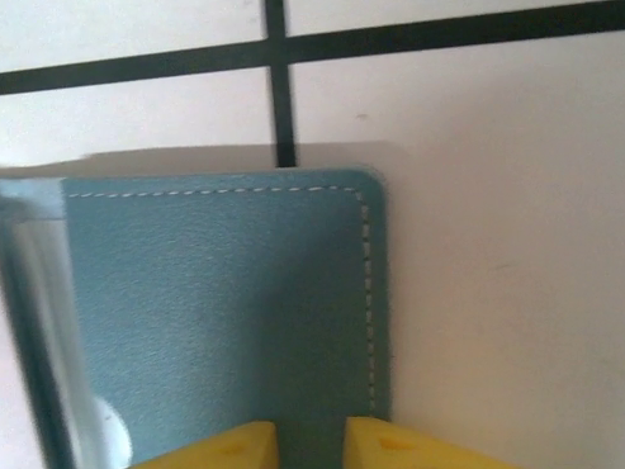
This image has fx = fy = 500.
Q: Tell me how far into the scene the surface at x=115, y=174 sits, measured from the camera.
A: 93 mm
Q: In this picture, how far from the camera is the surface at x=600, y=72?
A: 69 mm
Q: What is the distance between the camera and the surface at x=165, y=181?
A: 87 mm
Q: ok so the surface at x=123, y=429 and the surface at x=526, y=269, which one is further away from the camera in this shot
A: the surface at x=123, y=429
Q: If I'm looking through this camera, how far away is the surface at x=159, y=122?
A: 88 mm
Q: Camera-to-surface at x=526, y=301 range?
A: 79 mm
